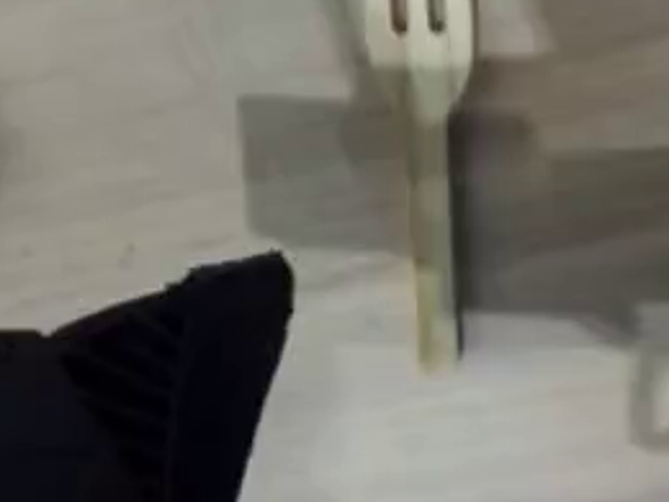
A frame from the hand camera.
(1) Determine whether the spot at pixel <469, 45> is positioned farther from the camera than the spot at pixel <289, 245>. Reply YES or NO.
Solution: NO.
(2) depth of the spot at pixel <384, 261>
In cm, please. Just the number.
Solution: 25.2
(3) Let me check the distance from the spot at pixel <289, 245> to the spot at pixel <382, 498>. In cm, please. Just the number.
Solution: 8.8
